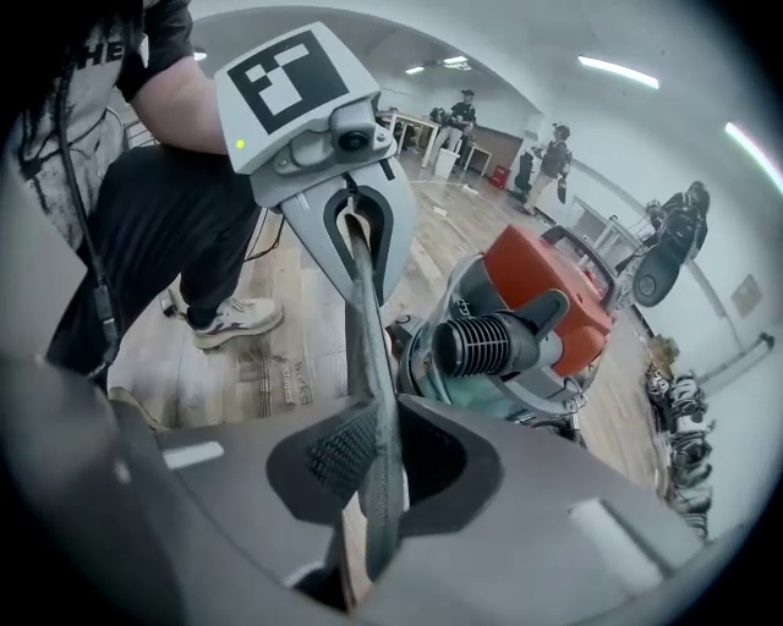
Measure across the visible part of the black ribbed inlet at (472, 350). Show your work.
Real size ≈ 4.6 cm
Edges: (470, 318), (474, 375)
Size in the image = √((474 - 470)² + (375 - 318)²) = 57 px
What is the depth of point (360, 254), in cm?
15.2
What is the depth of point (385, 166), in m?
0.12
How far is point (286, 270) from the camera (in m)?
0.64
